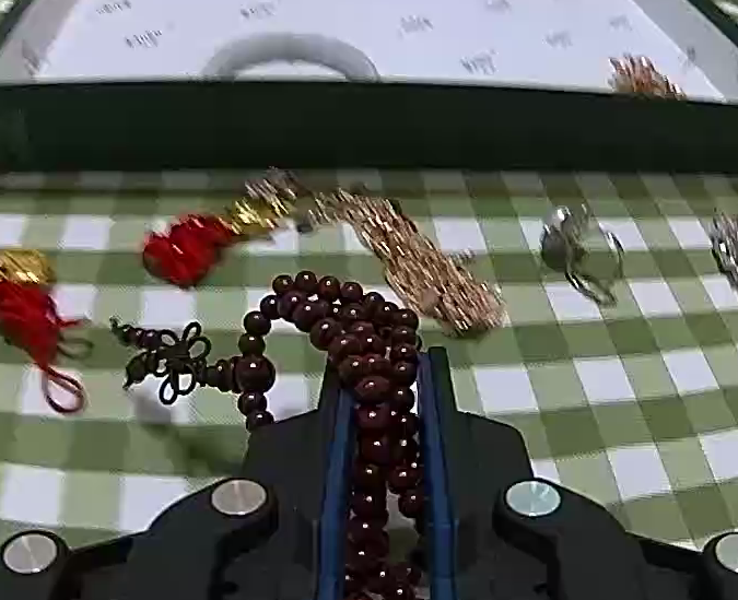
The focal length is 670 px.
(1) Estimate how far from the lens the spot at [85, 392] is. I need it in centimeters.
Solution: 15.7 cm.
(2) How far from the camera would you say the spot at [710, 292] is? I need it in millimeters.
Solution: 202 mm.
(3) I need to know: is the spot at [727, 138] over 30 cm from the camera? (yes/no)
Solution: No.
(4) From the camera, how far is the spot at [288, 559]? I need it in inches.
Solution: 2.9 in.
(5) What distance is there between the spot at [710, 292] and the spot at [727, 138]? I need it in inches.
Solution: 2.9 in.
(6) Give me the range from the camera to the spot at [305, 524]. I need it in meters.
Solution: 0.078 m.
